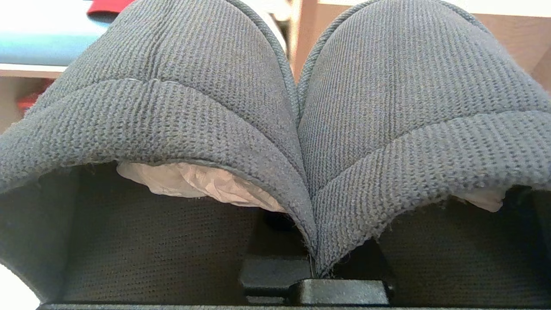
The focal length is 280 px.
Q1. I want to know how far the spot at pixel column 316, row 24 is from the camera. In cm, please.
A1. 66.7 centimetres

